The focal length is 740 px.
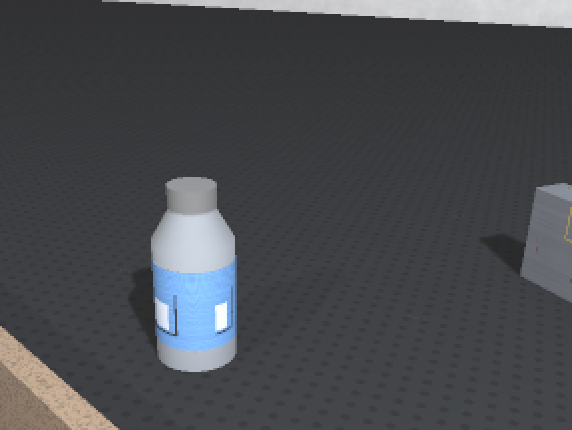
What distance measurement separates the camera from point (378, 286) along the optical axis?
0.58 metres

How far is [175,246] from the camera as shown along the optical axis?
17.09 inches

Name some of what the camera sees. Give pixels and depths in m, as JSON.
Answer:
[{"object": "bottle", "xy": [193, 278], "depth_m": 0.437}]

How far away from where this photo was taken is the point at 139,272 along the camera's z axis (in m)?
0.60

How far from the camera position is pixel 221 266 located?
443 mm

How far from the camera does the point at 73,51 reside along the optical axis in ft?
5.53

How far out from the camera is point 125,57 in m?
1.63
